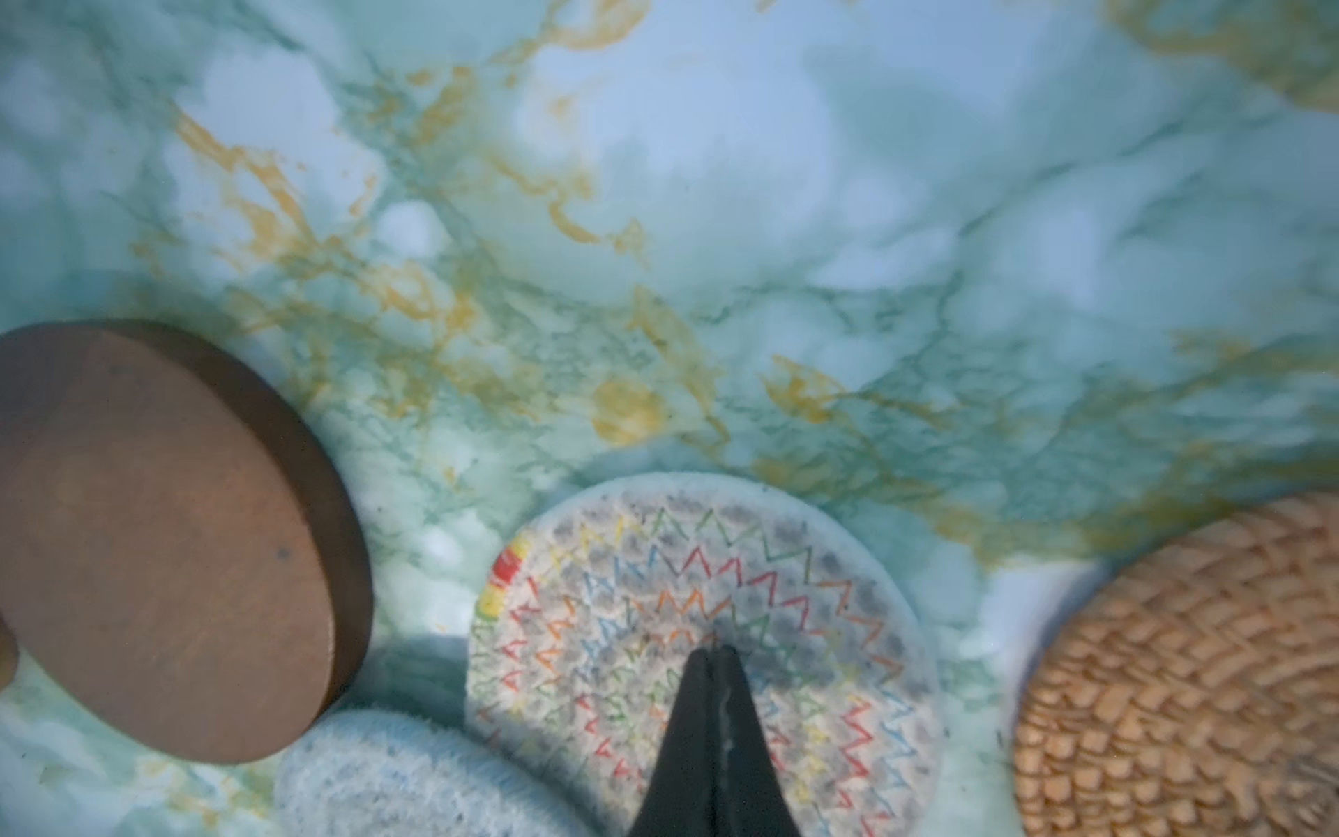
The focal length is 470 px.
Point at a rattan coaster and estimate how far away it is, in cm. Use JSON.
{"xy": [662, 565], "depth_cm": 9.2}
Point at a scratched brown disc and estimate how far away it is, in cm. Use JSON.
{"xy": [188, 585], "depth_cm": 11.1}
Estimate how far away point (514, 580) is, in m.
0.099
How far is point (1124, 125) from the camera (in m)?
0.072
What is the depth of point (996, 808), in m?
0.100
